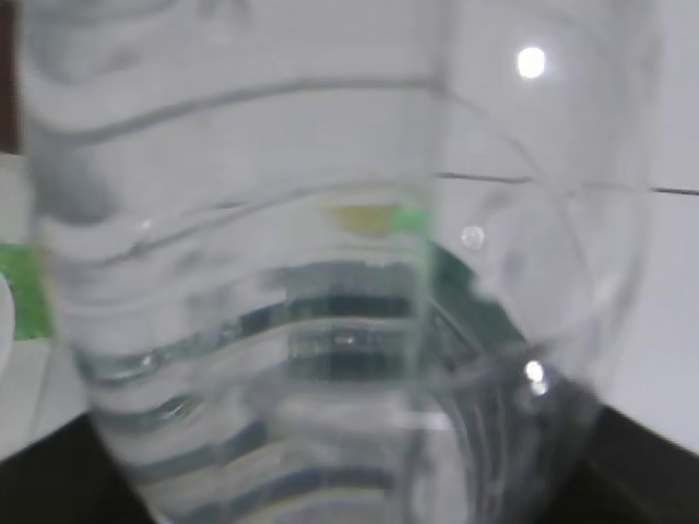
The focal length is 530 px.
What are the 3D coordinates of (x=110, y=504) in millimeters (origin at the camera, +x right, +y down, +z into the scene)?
(-29, 31, 64)

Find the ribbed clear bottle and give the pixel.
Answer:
[305, 273]

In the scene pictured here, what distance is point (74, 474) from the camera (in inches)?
2.54

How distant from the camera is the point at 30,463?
0.221 ft

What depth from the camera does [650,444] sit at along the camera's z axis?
7.1 centimetres

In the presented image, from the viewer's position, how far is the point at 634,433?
0.074 m

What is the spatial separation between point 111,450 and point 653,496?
0.065 meters

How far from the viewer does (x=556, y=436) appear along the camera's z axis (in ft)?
0.249

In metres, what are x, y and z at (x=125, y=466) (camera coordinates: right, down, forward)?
(-0.029, 0.029, 0.069)

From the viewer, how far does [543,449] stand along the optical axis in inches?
3.13

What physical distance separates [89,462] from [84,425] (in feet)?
0.037

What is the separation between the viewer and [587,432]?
74 millimetres

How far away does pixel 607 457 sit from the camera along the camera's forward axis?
0.067 meters
